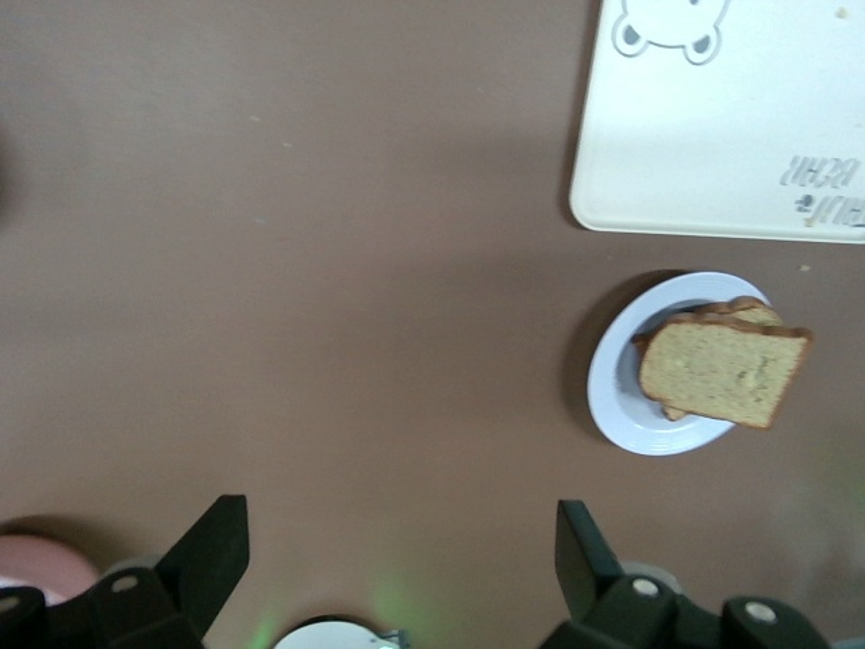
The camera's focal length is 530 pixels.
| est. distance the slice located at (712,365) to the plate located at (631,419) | 11.0 cm |
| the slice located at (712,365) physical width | 14.1 cm |
